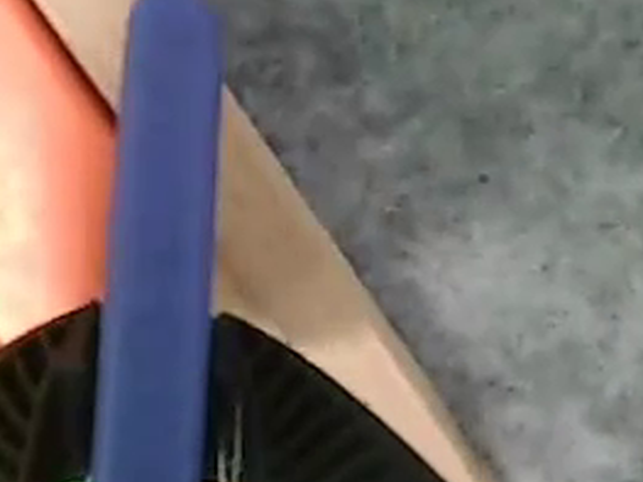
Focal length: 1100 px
depth at the spot at (25, 360) = 11.0 centimetres
direct distance the spot at (55, 407)–the spot at (338, 214) = 4.2 centimetres
more distant: the spot at (55, 407) or the spot at (338, 214) = the spot at (338, 214)
line length the spot at (583, 348) to the spot at (25, 360) = 6.9 centimetres
the spot at (204, 89) camera depth = 10.3 centimetres
measured depth of the spot at (260, 414) = 10.9 centimetres
estimated depth of the spot at (492, 280) = 13.6 centimetres
depth of the spot at (583, 348) = 14.1 centimetres
